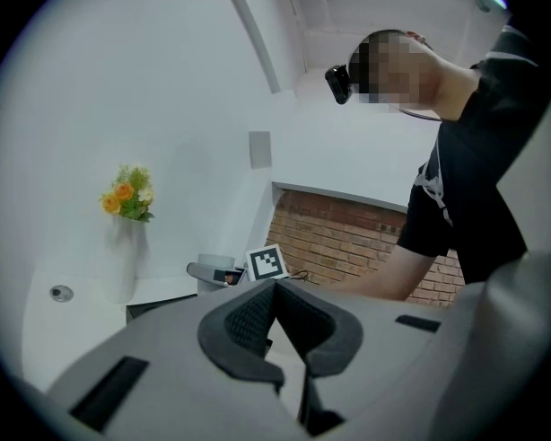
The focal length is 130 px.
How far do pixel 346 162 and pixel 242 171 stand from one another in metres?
0.625

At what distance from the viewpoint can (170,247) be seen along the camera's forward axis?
46.2 cm

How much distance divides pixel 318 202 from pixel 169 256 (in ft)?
2.811

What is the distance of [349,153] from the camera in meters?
0.715

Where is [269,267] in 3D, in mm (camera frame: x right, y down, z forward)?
(-10, 84, 236)

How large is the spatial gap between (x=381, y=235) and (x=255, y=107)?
1114mm

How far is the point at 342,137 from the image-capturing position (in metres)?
0.750

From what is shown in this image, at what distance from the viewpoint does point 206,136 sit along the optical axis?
1.600 feet

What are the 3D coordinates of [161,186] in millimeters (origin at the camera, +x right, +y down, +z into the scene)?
(-397, -116, 380)

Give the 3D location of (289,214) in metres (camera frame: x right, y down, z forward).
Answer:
(0.093, -0.042, 0.897)

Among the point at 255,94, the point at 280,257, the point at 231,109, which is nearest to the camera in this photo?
the point at 280,257

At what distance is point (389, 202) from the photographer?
1.954 feet

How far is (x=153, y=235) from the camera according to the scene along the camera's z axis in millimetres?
387

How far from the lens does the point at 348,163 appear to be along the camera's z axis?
2.311ft

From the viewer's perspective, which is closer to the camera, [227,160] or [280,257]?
[280,257]

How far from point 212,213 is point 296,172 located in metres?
0.530

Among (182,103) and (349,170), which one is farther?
(349,170)

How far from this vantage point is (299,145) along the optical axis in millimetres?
823

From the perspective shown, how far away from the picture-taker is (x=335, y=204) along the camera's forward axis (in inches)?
32.41

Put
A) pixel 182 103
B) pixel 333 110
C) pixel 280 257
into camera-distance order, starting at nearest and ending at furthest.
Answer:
pixel 280 257, pixel 182 103, pixel 333 110

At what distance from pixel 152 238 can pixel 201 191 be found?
0.915 feet

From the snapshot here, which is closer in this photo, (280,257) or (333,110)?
(280,257)

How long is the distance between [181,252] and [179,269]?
78 mm
